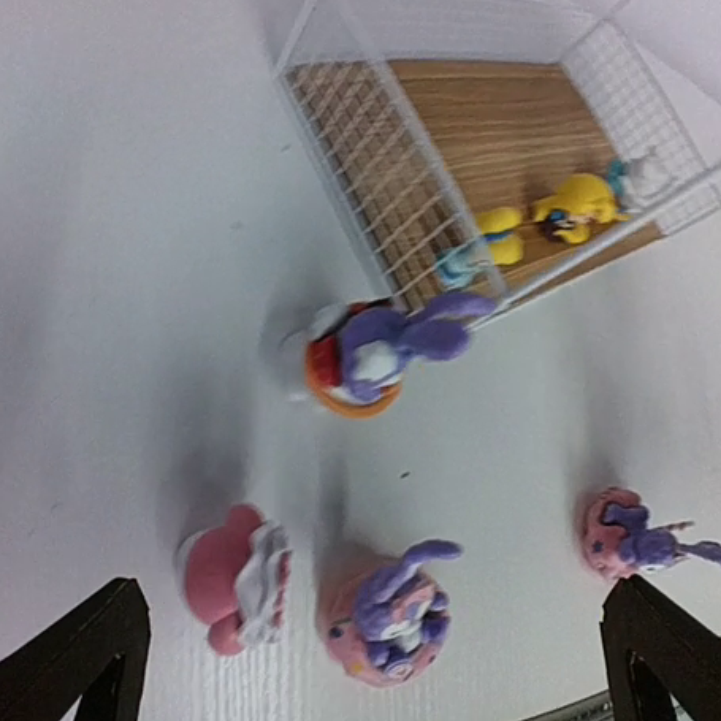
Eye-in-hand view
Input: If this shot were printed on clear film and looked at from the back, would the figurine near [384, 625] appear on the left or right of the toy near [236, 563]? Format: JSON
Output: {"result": "left"}
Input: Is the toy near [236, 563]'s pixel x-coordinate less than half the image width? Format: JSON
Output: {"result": "yes"}
